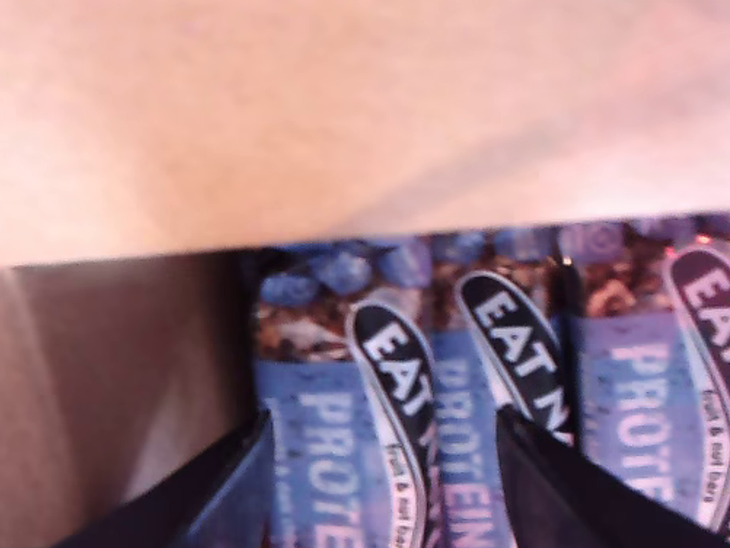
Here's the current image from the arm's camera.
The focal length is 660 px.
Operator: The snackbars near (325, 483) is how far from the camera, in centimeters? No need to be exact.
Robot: About 15 cm.
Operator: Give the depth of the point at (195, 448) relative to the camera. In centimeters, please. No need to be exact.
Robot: About 13 cm.
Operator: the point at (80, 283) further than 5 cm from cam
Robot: Yes.
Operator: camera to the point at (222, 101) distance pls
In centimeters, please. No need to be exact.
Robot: About 8 cm.
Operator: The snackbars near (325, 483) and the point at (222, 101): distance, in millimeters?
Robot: About 103 mm.
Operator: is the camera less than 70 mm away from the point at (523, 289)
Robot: No.
